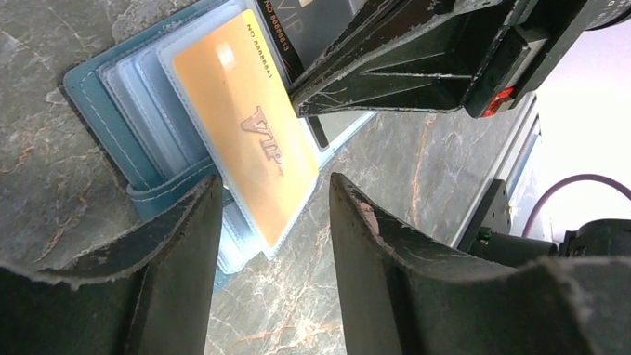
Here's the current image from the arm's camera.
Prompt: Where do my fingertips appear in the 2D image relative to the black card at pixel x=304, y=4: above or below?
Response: below

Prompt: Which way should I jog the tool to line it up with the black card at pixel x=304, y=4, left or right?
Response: right

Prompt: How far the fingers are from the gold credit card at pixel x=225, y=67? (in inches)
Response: 1.9 inches

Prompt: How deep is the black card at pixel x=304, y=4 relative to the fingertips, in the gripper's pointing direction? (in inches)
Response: 3.6 inches

